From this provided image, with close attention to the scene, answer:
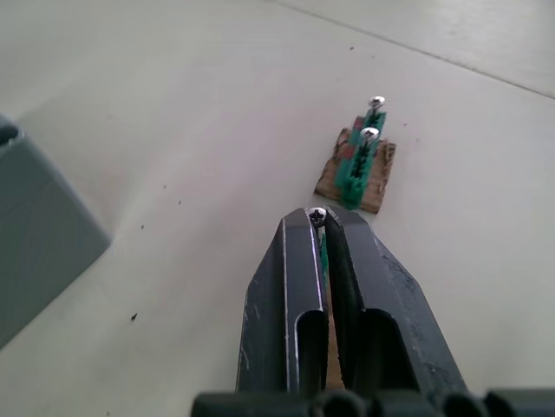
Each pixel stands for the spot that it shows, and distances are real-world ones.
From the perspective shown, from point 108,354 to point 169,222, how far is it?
4.8 centimetres

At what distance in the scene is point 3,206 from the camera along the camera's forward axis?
0.085 metres

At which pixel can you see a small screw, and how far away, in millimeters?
(317,215), 98 millimeters

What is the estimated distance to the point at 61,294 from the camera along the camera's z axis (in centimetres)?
11.6

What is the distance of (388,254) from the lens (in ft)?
0.246

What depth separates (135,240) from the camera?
0.125 metres

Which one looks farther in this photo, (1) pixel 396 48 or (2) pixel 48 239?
(1) pixel 396 48

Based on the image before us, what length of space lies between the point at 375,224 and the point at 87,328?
106 mm

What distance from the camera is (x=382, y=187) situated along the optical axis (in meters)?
0.134

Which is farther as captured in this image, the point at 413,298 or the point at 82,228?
the point at 82,228

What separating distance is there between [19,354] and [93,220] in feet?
0.151

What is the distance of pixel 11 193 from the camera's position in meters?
0.085

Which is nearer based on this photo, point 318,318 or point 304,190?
point 318,318

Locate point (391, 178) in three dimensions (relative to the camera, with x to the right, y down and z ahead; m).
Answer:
(0.046, -0.012, 0.139)

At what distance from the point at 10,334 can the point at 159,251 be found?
0.051 meters

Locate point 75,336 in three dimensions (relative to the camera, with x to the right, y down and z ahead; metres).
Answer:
(-0.065, 0.041, 0.108)

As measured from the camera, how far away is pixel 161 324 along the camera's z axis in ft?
0.355

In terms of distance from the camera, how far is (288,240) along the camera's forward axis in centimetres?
7.7
